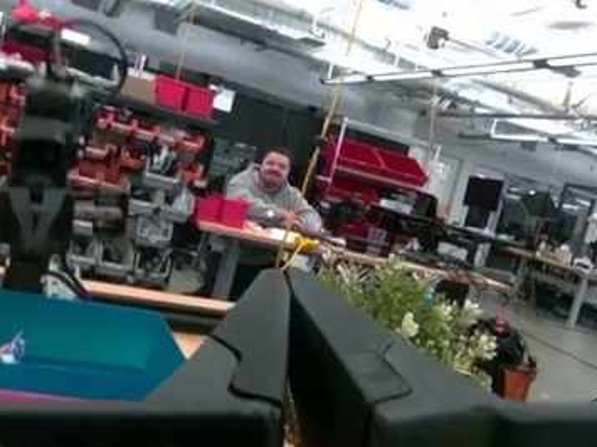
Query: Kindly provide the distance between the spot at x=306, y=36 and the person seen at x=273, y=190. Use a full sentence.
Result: Measured point to point, the spot at x=306, y=36 and the person seen at x=273, y=190 are 7.4 ft apart.
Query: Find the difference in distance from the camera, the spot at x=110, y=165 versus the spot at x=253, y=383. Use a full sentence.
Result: The spot at x=110, y=165 sits deeper in the scene than the spot at x=253, y=383, by 6.7 ft.
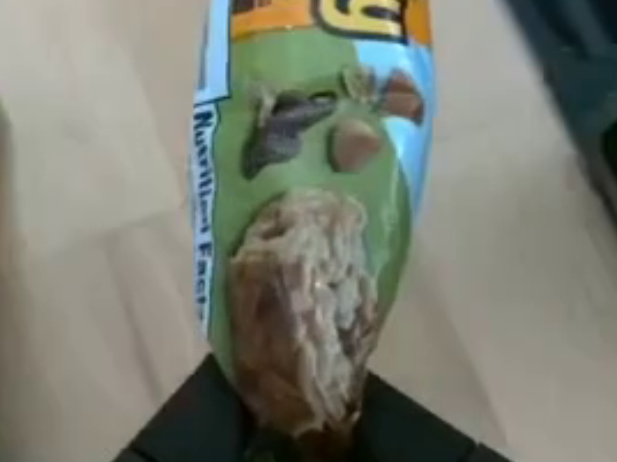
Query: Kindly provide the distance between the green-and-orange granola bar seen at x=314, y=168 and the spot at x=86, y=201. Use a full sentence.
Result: Measured point to point, the green-and-orange granola bar seen at x=314, y=168 and the spot at x=86, y=201 are 0.3 ft apart.
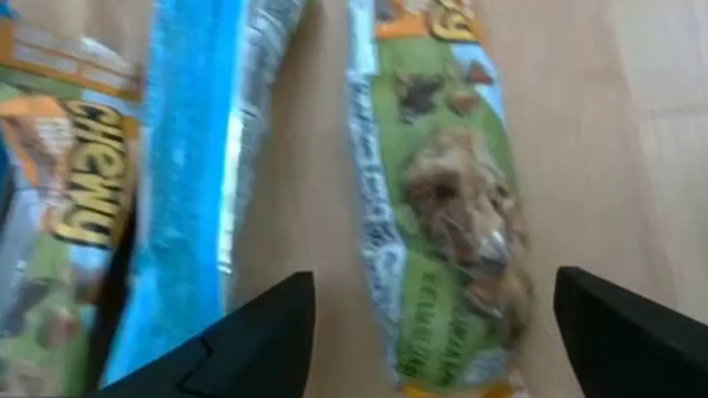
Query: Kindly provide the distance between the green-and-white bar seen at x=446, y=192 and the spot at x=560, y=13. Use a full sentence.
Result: Measured point to point, the green-and-white bar seen at x=446, y=192 and the spot at x=560, y=13 are 0.2 ft apart.
